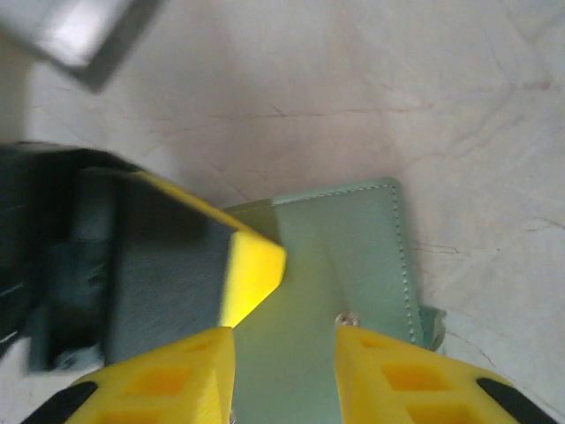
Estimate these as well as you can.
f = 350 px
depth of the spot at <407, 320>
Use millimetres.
133mm
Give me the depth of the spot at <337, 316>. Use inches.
5.6in
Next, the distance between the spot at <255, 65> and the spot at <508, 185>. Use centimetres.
11.5cm
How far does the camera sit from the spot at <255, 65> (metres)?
0.160m
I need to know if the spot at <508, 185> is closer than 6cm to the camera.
no
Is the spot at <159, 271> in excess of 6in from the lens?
no
